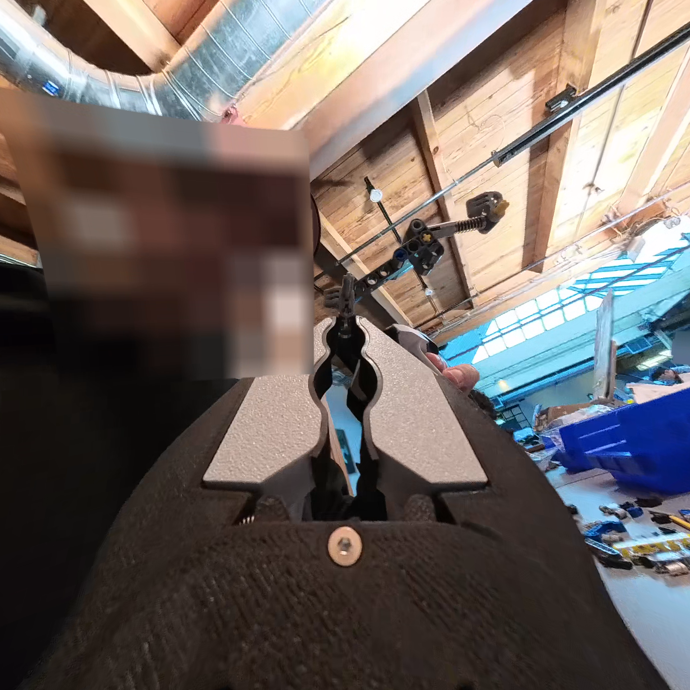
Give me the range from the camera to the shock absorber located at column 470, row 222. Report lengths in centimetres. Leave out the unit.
15.4
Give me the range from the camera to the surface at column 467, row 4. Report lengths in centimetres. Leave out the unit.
118.2
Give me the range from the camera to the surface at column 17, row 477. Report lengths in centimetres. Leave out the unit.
18.9
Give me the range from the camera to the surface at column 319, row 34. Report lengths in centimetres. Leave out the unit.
140.5
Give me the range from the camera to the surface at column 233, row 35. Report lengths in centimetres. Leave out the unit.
123.3
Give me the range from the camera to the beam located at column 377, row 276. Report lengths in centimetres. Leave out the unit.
14.9
